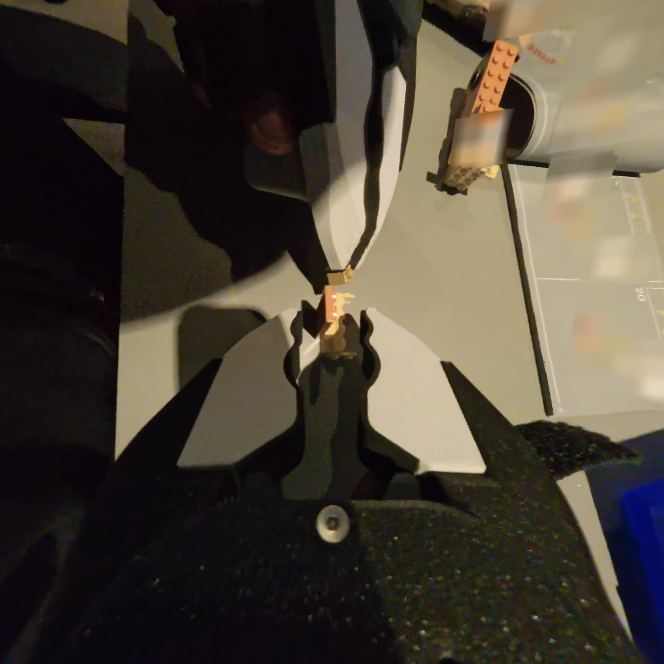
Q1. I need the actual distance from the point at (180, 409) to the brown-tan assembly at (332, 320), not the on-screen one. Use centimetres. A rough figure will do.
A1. 8 centimeters

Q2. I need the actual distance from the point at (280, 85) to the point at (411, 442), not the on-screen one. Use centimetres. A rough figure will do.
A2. 12 centimeters

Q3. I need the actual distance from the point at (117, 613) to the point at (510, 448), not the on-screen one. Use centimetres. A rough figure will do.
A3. 8 centimeters

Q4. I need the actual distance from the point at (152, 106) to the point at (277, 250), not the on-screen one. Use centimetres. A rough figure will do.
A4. 12 centimeters

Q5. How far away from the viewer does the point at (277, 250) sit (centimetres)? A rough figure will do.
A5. 17 centimeters

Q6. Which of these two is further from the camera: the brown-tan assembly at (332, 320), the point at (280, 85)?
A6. The brown-tan assembly at (332, 320)

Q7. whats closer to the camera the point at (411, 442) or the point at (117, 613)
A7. The point at (117, 613)

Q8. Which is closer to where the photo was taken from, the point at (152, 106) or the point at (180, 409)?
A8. The point at (180, 409)

